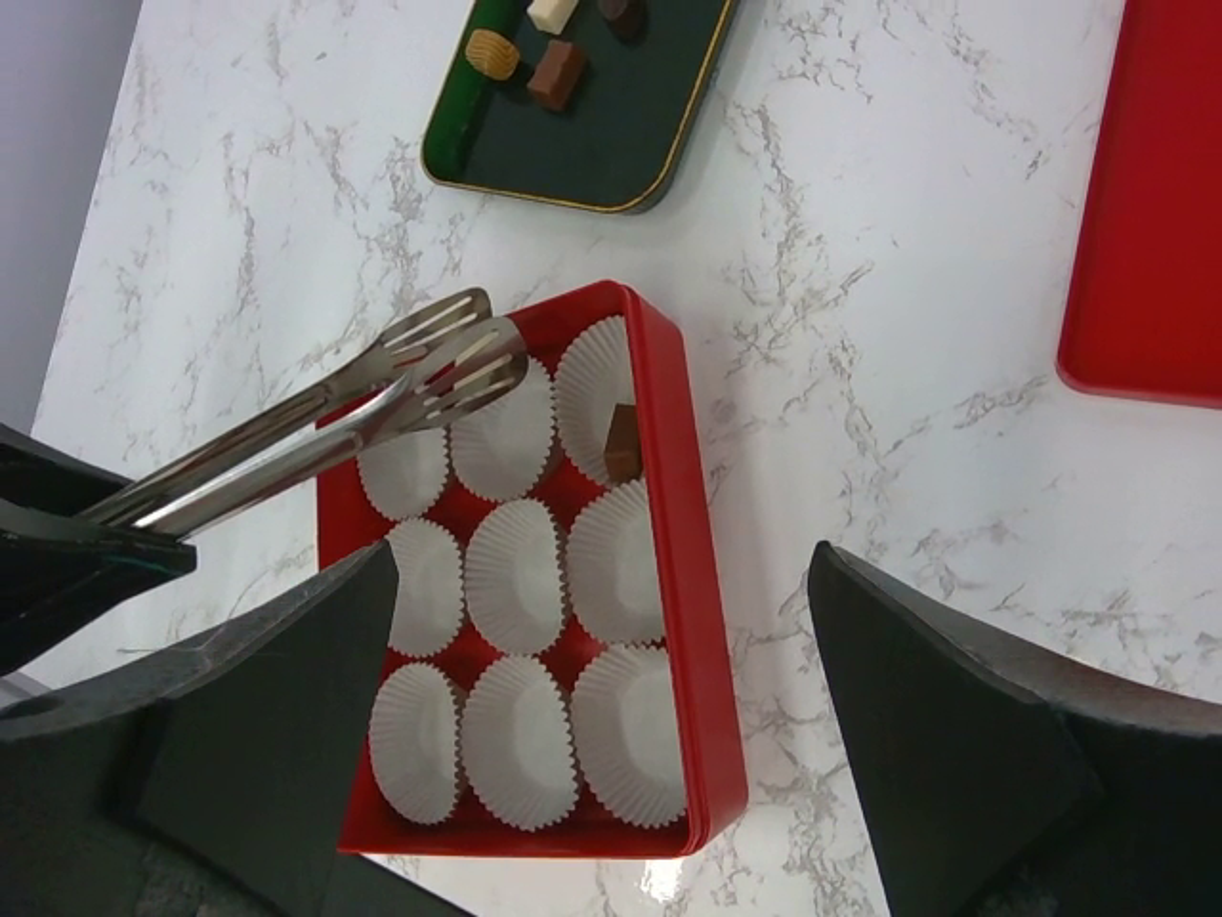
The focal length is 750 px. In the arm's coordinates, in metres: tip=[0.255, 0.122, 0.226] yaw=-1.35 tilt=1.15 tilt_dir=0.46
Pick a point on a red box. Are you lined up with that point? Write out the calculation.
Red box: at (715, 772)
Where the gripper would land if lowered vertically: (826, 599)
Gap right in the picture ≈ -0.040 m
Gap up in the picture ≈ -0.069 m
Picture right, in the arm's axes = (cos(yaw), sin(yaw)) = (cos(-1.35), sin(-1.35)) = (0.219, -0.976)
Picture up, in the arm's axes = (-sin(yaw), cos(yaw)) = (0.976, 0.219)
Move = gap right · picture right + gap up · picture up = -0.040 · (0.219, -0.976) + (-0.069) · (0.976, 0.219) = (-0.076, 0.024) m
Goal = tip + move = (0.255, 0.122) + (-0.076, 0.024) = (0.179, 0.146) m
Length of the move = √((-0.076)² + 0.024²) = 0.080 m
Lined up (within 0.02 m)? 0.080 ≥ 0.02, so no
